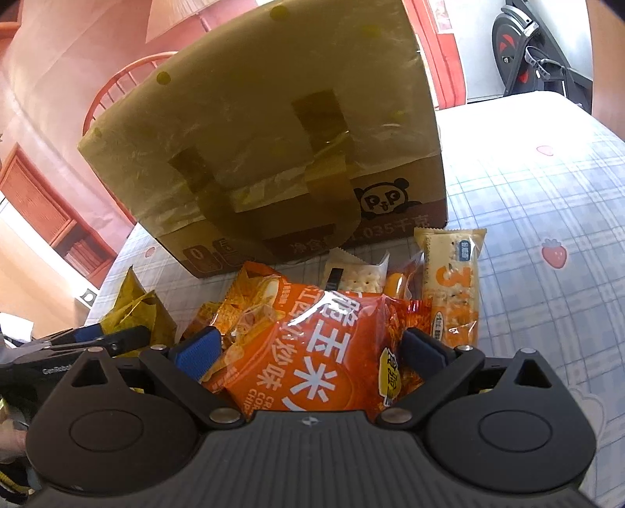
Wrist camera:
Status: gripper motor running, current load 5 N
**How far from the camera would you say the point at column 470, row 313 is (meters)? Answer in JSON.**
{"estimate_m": 0.170}

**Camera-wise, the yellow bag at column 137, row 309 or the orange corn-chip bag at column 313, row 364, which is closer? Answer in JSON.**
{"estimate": "orange corn-chip bag"}

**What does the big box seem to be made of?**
Brown cardboard

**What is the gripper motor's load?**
The gripper motor's load is 5 N.

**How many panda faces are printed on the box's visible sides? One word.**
One

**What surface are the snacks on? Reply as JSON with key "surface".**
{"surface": "table with a checked cloth"}

